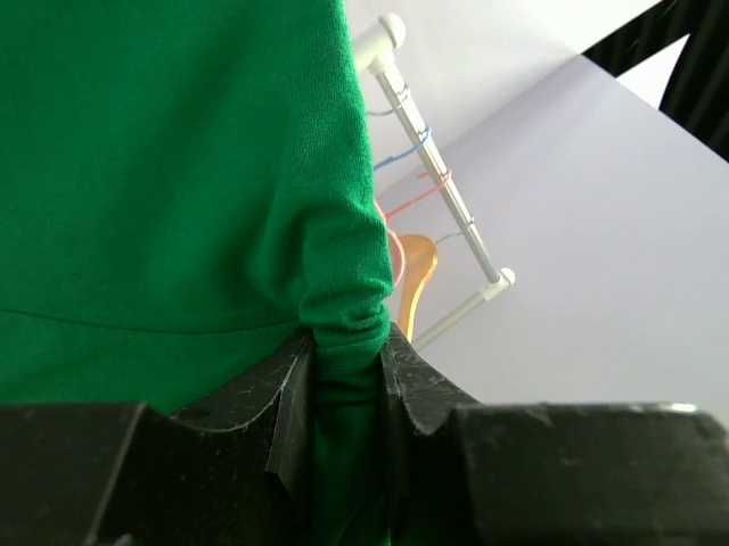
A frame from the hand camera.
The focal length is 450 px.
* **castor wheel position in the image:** no castor wheel in view
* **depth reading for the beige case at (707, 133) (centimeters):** no beige case in view
